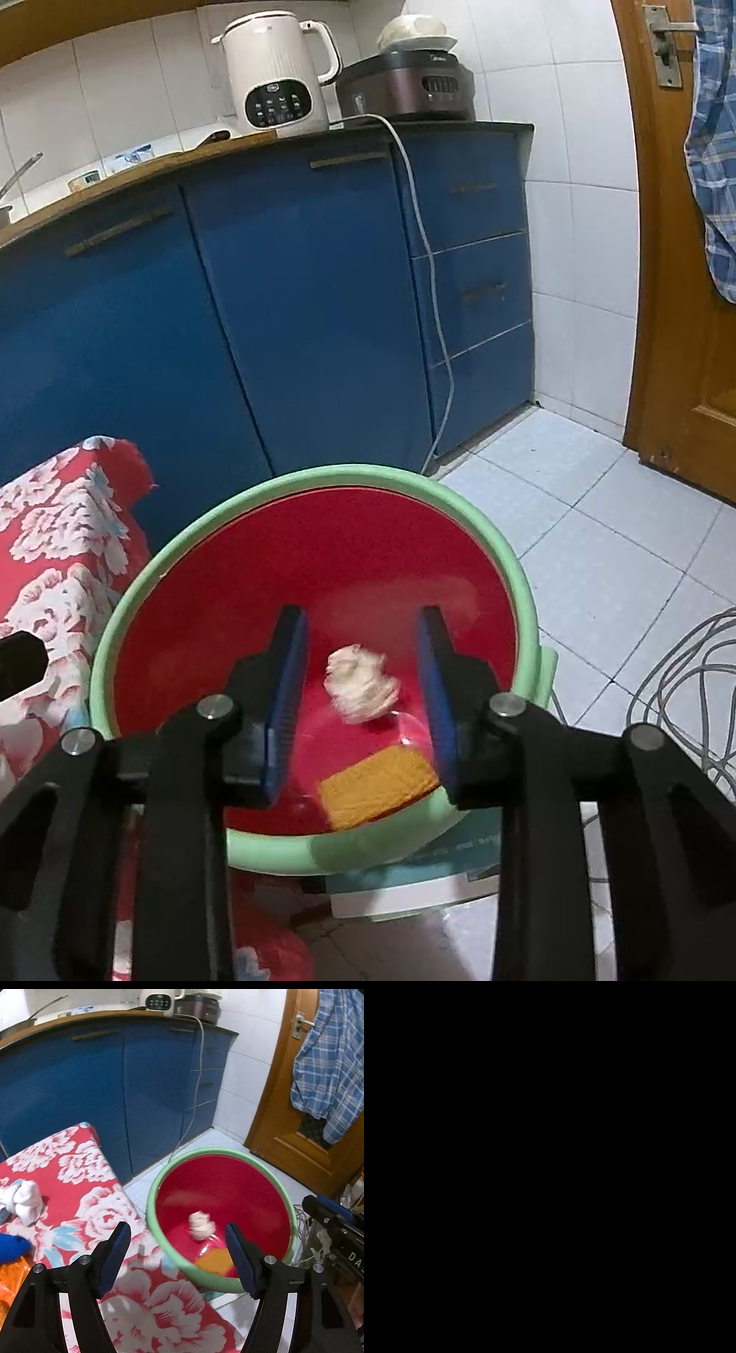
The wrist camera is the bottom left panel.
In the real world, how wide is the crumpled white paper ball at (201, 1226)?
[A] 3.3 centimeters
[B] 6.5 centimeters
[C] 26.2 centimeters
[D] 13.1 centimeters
B
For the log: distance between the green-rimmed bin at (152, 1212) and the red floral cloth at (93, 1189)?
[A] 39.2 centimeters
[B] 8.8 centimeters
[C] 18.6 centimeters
B
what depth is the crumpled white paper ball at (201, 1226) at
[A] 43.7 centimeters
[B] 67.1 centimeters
A
